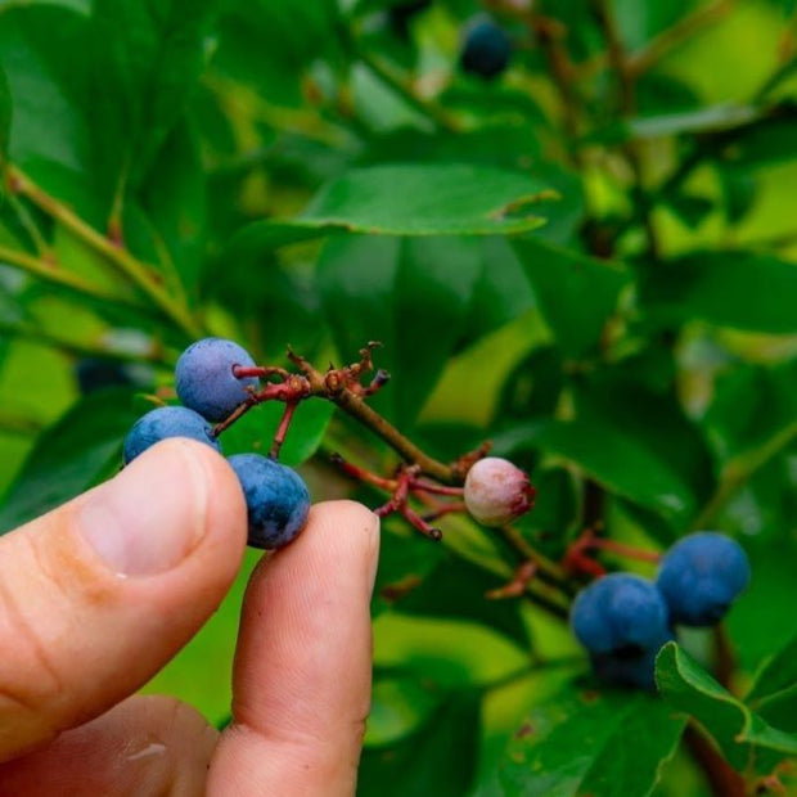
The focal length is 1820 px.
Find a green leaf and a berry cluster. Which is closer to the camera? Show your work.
Green leaf: at (409, 205), depth ~ 26.8 cm
Berry cluster: at (216, 405), depth ~ 22.6 cm
Comparison: 22.6 < 26.8
Answer: berry cluster
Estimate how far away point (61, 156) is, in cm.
28.9
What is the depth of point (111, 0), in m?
0.276
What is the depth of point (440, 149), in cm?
33.2
